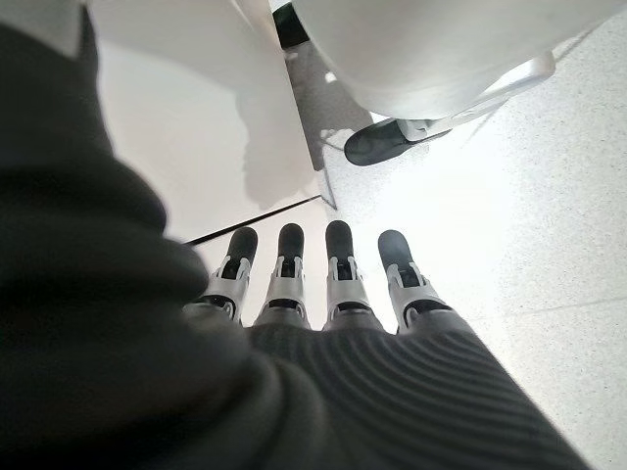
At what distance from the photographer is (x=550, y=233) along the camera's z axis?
49.5cm

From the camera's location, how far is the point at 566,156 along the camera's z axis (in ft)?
1.557

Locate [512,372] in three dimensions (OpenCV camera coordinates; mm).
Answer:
(375, 267, 540)

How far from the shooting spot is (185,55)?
227 millimetres

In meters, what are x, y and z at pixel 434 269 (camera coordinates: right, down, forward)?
(0.253, 0.095, 0.556)

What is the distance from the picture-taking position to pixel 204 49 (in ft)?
0.858

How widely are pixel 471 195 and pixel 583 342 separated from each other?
0.944 feet

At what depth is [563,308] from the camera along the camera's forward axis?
504 millimetres

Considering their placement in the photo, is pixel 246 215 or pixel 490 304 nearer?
pixel 246 215

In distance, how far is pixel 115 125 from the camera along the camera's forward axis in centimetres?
14.3

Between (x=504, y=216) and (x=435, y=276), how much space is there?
0.146 meters

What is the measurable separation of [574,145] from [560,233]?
0.439ft

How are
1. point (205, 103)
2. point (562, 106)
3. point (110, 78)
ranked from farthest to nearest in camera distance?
1. point (562, 106)
2. point (205, 103)
3. point (110, 78)

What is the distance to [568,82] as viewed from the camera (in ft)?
1.520

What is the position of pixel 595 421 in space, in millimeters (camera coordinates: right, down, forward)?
(494, 336, 513)

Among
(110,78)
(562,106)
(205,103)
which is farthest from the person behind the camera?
(562,106)

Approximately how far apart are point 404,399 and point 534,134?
574mm

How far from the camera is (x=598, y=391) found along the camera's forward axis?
505 millimetres

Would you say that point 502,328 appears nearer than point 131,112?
No

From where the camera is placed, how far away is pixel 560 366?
20.33 inches

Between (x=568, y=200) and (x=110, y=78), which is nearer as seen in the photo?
(x=110, y=78)

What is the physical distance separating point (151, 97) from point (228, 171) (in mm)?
82

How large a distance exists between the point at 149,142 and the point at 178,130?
0.113ft
